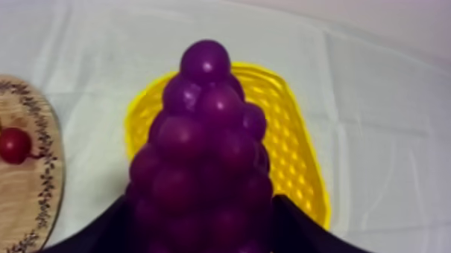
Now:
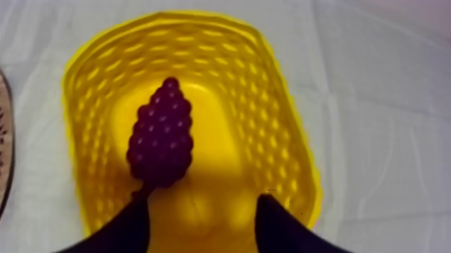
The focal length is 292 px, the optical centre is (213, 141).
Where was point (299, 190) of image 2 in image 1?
[312, 210]
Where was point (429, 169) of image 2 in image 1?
[426, 186]
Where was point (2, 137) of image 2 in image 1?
[52, 162]
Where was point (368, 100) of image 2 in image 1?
[372, 127]
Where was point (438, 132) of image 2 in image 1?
[436, 152]
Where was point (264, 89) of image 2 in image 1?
[285, 126]
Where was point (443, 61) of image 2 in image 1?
[443, 84]
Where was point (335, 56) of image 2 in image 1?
[344, 88]
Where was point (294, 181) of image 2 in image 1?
[308, 201]
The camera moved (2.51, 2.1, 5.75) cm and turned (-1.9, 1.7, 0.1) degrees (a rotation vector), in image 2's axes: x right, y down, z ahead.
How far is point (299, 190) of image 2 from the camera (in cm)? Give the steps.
In image 1: (312, 210)
Lens distortion: too large to triangulate
Depth ≈ 24.1 cm
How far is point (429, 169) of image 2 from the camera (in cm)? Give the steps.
In image 1: (426, 186)
Lens distortion: too large to triangulate
Depth ≈ 36.7 cm
